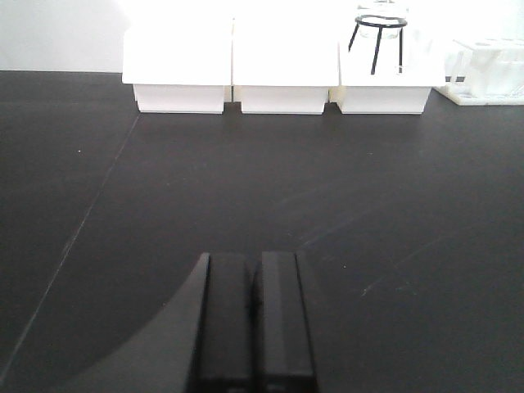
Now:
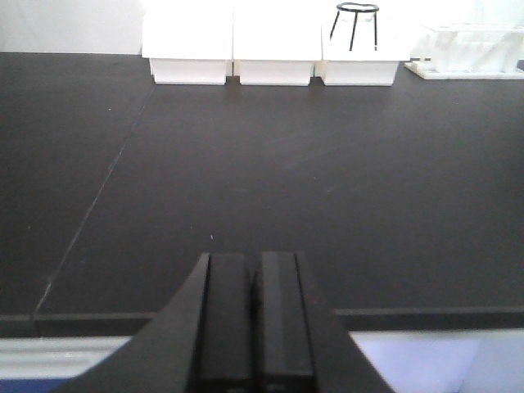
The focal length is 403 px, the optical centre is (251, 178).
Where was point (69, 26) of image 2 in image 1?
[41, 40]
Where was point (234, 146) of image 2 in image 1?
[234, 210]
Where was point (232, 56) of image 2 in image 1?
[231, 82]
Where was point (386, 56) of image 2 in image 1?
[415, 82]
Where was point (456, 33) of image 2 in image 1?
[497, 52]
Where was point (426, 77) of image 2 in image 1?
[460, 103]
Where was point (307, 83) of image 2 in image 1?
[321, 112]
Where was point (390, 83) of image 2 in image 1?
[420, 111]
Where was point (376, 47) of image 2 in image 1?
[401, 67]
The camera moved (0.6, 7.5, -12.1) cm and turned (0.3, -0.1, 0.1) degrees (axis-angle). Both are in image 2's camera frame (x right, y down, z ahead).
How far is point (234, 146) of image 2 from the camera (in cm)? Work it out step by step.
Match in image 1: (234, 210)
Lens distortion: small
Corrected for the turn = (234, 210) rotated by (-0.3, 0.1, -0.1) degrees = (235, 212)
Disparity in y = 212 − 146 = 66 px
Pixels from centre = 212 − 178 = 34 px
Depth = (focal length × move down − pixels from centre × move ahead) ÷ disparity = (403 × 7.5 − 34 × (-12.1)) ÷ 66 = (3022.5 − (-411.4)) ÷ 66 = 3433.9 ÷ 66 = 52.0 cm
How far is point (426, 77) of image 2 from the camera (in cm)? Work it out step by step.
Match in image 1: (460, 103)
Lens distortion: small
Corrected for the turn = (460, 103) rotated by (-0.3, 0.1, -0.1) degrees = (461, 105)
Disparity in x = 461 − 426 = 35 px
Pixels from centre = 461 − 251 = 210 px
Depth = (focal length × move right − pixels from centre × move ahead) ÷ disparity = (403 × 0.6 − 210 × (-12.1)) ÷ 35 = (241.8 − (-2541)) ÷ 35 = 2782.8 ÷ 35 = 79.5 cm
